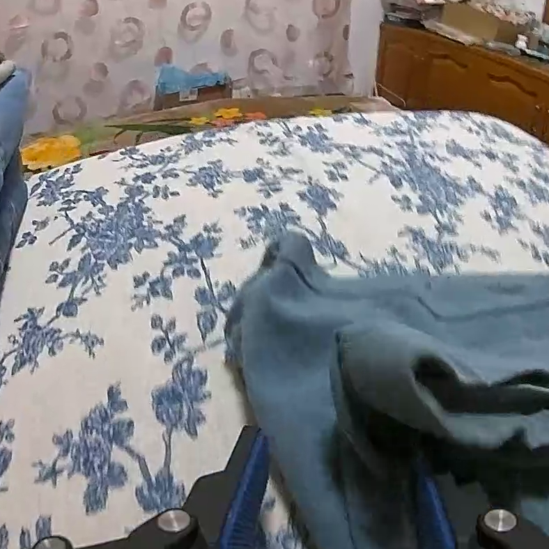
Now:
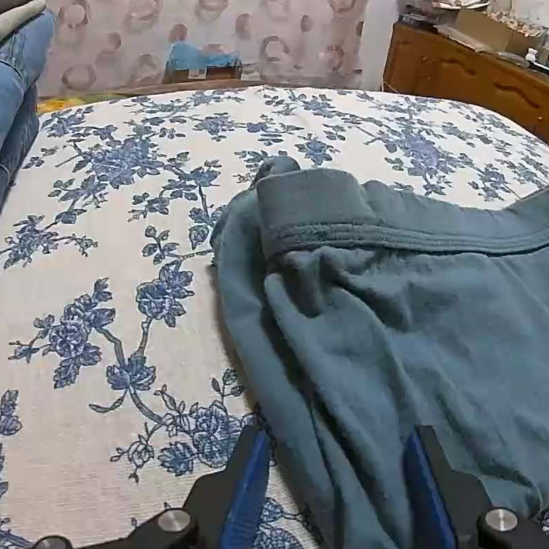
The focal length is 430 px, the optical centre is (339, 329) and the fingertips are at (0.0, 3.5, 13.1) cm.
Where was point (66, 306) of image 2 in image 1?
[82, 418]
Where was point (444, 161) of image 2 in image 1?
[452, 191]
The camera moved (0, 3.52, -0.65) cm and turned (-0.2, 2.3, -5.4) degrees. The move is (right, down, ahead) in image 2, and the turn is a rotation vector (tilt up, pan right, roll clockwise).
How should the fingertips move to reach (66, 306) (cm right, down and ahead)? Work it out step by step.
Same point in image 1: (82, 418)
Lens distortion: too large to triangulate
Depth by eye ≈ 15.1 cm
Right of the camera ≈ -11.3 cm
Down from the camera ≈ -1.0 cm
Offset = (right, down, depth) - fingertips = (-11.3, -1.0, 15.1) - (0.0, 3.5, 13.1) = (-11.3, -4.5, 2.0) cm
Between the fingers? no
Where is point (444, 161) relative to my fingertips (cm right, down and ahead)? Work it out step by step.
Same point in image 1: (452, 191)
Lens distortion: too large to triangulate
Depth by eye ≈ 31.1 cm
Right of the camera ≈ 8.2 cm
Down from the camera ≈ -13.1 cm
Offset = (right, down, depth) - fingertips = (8.2, -13.1, 31.1) - (0.0, 3.5, 13.1) = (8.2, -16.6, 18.0) cm
Between the fingers? no
